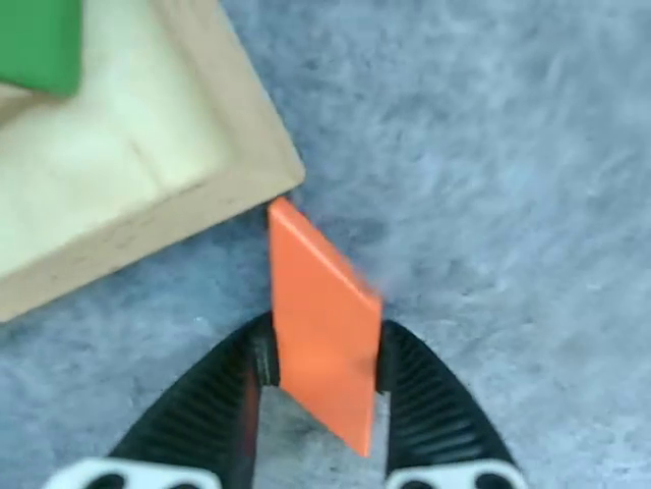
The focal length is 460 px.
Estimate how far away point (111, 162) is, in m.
0.10
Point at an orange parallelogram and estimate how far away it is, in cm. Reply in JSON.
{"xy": [327, 313], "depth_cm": 10.6}
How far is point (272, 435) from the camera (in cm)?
13.7
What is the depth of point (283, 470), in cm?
14.3
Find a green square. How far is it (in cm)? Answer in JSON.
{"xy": [39, 30], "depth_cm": 8.2}
